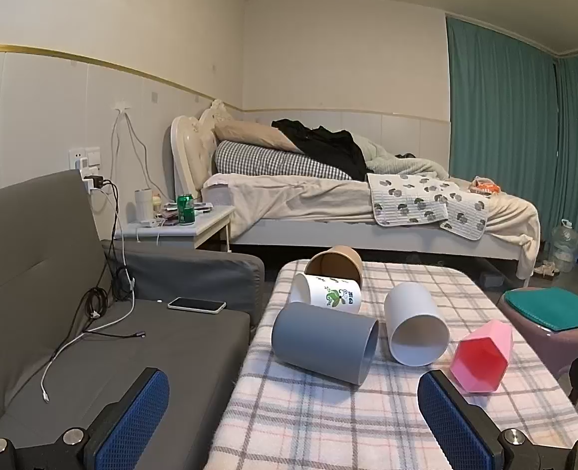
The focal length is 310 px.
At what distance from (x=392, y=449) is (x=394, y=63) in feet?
10.707

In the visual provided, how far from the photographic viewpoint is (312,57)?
2722 millimetres

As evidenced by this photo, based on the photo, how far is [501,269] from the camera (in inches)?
69.43

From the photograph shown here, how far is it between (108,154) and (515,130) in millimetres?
3687

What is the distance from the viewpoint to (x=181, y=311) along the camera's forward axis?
0.819m

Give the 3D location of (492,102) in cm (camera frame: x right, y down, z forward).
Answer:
(217.6, -155.3, 259.4)

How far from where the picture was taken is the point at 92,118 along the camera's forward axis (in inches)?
36.69

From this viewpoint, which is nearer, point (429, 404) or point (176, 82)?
point (429, 404)

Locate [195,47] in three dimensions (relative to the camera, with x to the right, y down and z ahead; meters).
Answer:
(-0.620, -1.302, 1.741)

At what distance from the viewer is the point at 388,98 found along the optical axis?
273.3 cm

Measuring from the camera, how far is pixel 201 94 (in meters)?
1.931

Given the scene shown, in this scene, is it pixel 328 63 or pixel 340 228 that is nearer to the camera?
pixel 340 228

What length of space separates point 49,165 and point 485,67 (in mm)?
3767

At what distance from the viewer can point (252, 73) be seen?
9.233 feet

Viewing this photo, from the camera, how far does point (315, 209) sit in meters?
1.569

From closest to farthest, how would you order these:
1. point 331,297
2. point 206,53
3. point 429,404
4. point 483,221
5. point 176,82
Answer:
point 429,404, point 331,297, point 483,221, point 176,82, point 206,53

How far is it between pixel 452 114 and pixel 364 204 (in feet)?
6.820

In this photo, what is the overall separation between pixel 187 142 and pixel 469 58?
9.946ft

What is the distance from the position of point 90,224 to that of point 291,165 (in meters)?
1.145

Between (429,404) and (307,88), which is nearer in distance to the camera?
(429,404)

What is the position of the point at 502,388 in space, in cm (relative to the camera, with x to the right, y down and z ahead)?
(24.5, 16.2, 25.3)

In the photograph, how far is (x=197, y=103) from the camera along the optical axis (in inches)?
73.22

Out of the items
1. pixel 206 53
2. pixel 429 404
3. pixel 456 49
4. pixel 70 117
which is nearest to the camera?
pixel 429 404
